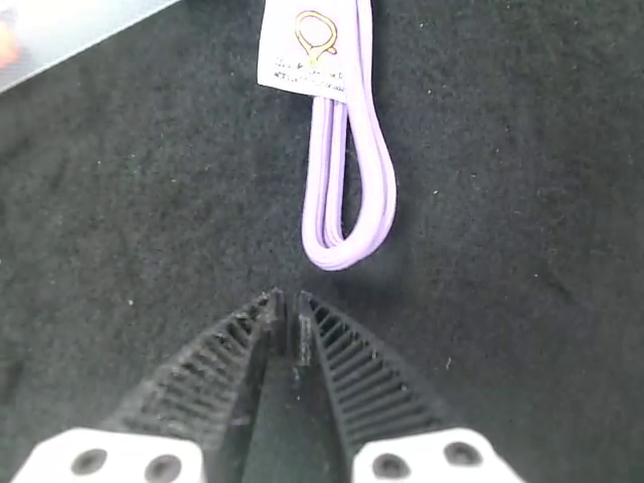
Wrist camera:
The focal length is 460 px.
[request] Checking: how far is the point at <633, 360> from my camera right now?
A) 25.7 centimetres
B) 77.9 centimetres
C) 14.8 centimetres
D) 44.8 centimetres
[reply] C
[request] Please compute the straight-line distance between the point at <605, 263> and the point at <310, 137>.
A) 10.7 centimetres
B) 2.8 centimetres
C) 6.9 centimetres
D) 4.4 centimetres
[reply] A
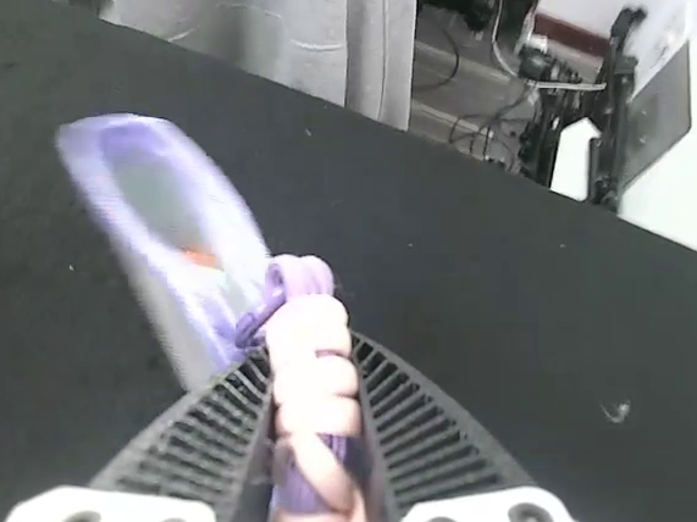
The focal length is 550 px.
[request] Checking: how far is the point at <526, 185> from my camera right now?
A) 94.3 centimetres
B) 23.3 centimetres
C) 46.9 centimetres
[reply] C
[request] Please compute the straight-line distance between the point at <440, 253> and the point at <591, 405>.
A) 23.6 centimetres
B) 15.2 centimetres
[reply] B
